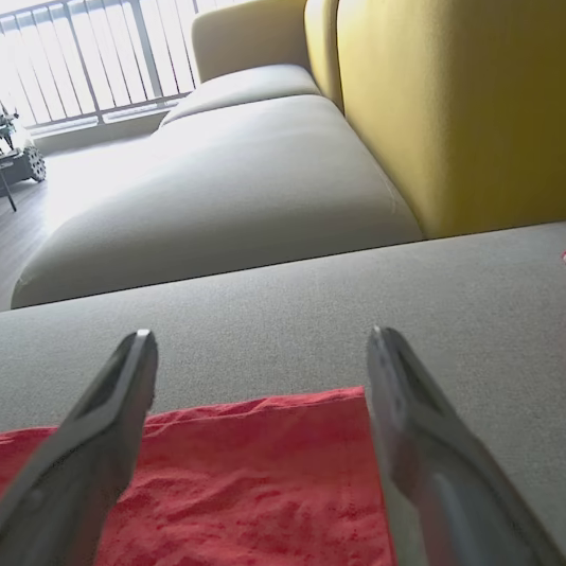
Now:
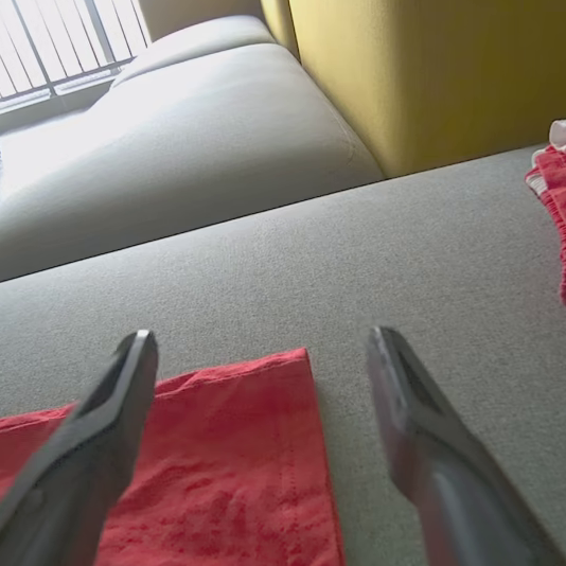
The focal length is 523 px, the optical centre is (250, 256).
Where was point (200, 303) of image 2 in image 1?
[262, 338]
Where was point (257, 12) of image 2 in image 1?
[304, 63]
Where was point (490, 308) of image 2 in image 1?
[526, 368]
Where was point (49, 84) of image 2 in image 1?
[98, 112]
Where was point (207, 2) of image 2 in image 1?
[256, 49]
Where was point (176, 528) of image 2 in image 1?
[250, 529]
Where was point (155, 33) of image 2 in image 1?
[204, 74]
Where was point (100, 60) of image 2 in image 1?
[148, 94]
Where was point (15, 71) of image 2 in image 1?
[67, 97]
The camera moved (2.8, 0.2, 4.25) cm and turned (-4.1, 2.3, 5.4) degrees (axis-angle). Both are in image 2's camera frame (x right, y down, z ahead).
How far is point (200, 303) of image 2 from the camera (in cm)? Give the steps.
Same point in image 1: (262, 338)
Lens distortion: small
Corrected for the turn = (262, 338) rotated by (4.1, -2.3, -5.4) degrees = (247, 300)
Shift in x = 247 - 200 = 47 px
Pixels from centre = 247 - 250 = -3 px
Depth = (focal length * move right - pixels from centre * move ahead) / shift = (523 * 2.8 - (-3) * 4.25) / 47 = (1464.4 - (-12.75)) / 47 = 1477.15 / 47 = 31.4 cm
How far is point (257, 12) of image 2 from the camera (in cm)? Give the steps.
Same point in image 1: (304, 63)
Lens distortion: small
Corrected for the turn = (304, 63) rotated by (4.1, -2.3, -5.4) degrees = (264, 16)
Shift in x = 264 - 257 = 7 px, too small to triangulate
Estimated depth: about 233.6 cm
